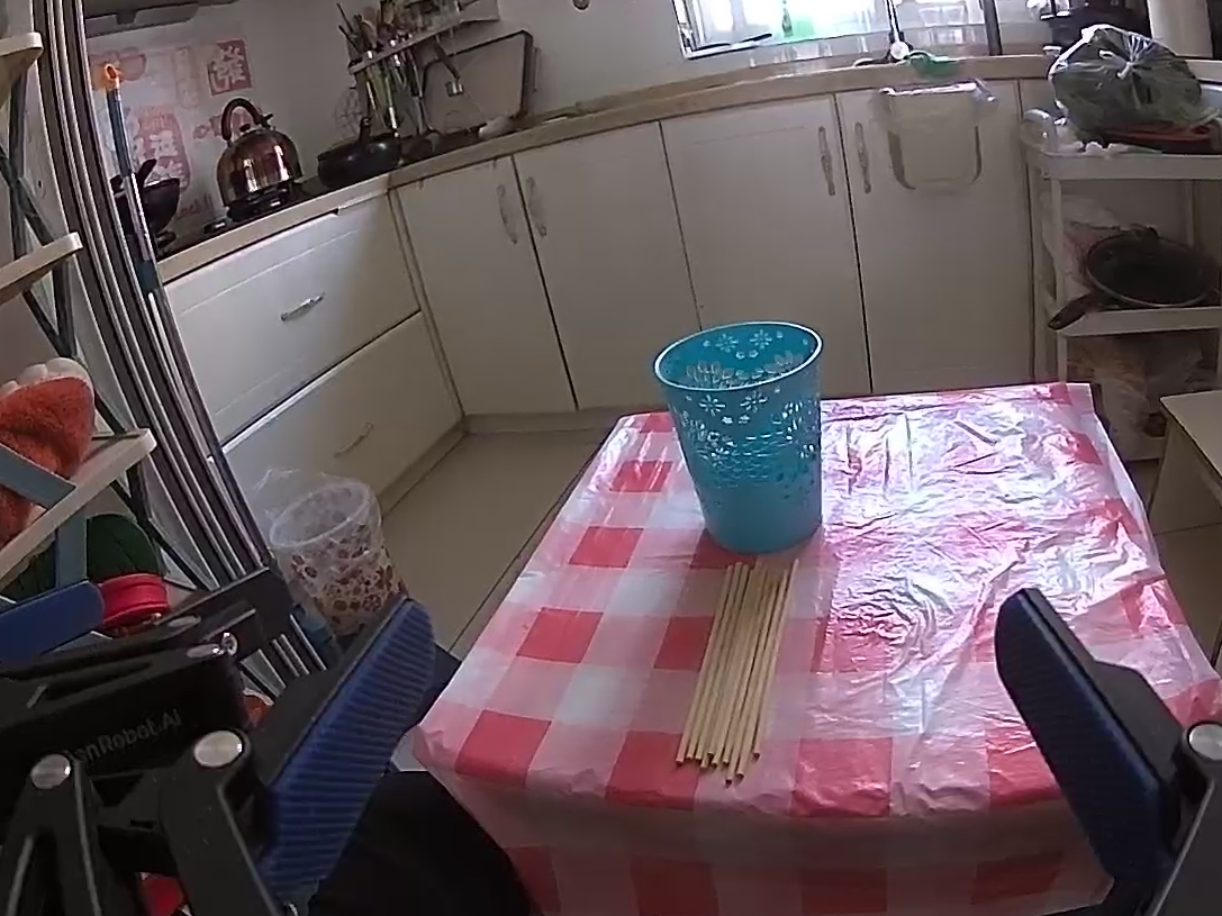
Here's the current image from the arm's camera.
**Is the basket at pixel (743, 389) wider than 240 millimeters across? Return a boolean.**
false

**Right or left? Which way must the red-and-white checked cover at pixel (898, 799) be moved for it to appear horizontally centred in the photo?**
left

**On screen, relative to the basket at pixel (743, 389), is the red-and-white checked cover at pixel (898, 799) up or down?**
down

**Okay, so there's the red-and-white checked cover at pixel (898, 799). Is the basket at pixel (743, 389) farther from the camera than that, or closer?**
farther

